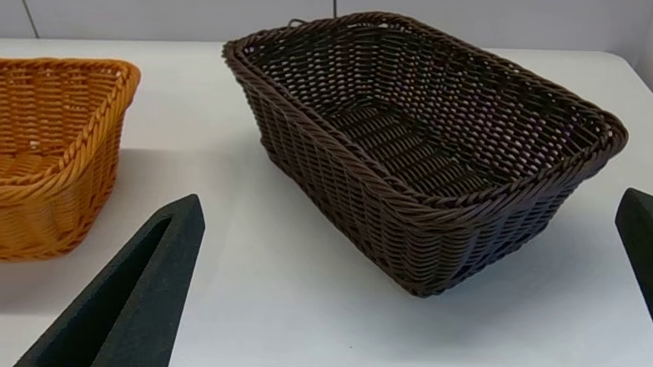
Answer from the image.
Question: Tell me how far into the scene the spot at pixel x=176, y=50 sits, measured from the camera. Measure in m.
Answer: 0.760 m

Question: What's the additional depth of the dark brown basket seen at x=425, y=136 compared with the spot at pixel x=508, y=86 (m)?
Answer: 0.080 m

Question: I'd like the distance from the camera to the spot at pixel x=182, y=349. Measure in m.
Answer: 0.331 m

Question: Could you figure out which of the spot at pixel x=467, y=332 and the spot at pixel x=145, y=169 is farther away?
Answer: The spot at pixel x=145, y=169

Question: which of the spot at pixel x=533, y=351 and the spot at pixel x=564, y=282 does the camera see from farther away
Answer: The spot at pixel x=564, y=282

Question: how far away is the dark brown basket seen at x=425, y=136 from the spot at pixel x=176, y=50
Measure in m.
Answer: 0.399 m

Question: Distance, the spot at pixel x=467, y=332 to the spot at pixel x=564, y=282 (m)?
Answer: 0.090 m

